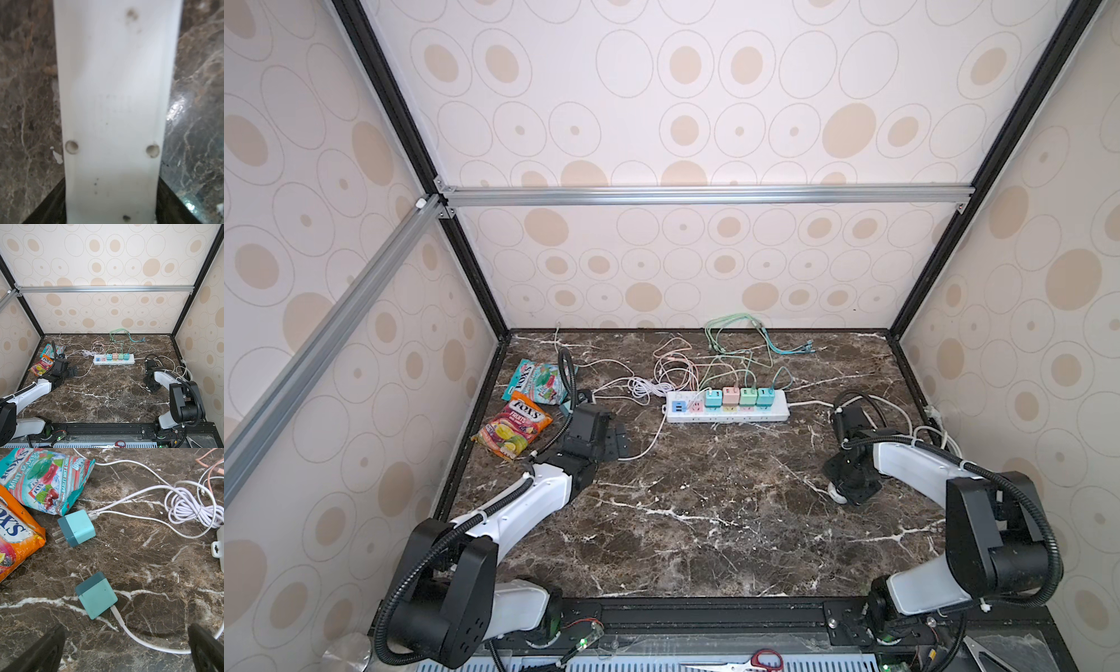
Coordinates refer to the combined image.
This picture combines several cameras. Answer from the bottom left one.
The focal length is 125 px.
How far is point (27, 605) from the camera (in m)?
0.176
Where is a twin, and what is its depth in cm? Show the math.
Position in the image: (76, 527)
Endpoints: (63, 534), (90, 520)
Apparent span = √((90 − 63)² + (534 − 520)²) = 30 px
Physical span ≈ 4.4 cm
Depth = focal length × physical span ÷ apparent span = 125 × 4.4 ÷ 30 = 18.3 cm
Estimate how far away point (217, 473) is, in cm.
27.9
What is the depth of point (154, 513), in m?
0.236
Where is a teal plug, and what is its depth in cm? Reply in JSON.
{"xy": [97, 596], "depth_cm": 15.9}
